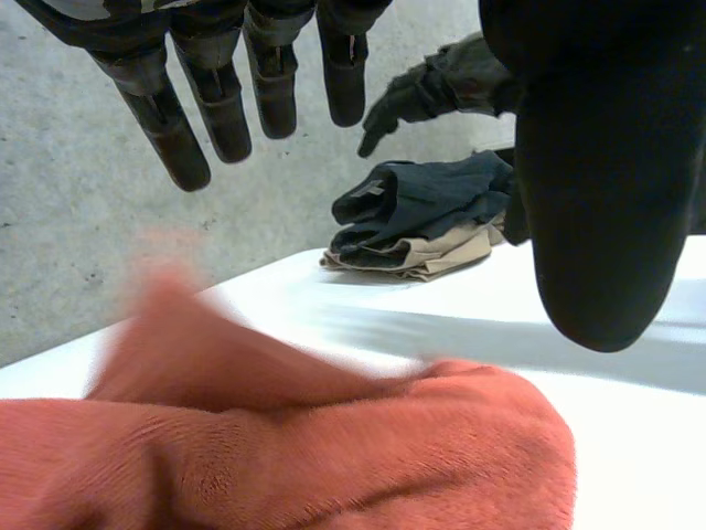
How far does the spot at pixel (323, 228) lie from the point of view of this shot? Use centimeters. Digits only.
100.1
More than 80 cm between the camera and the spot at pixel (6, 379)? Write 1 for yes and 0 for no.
0
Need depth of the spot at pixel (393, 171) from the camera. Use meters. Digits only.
0.516
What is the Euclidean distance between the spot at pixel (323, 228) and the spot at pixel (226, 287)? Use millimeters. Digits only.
328
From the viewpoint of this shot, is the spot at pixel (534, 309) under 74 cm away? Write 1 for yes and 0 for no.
1
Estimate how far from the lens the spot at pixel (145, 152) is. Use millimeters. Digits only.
669
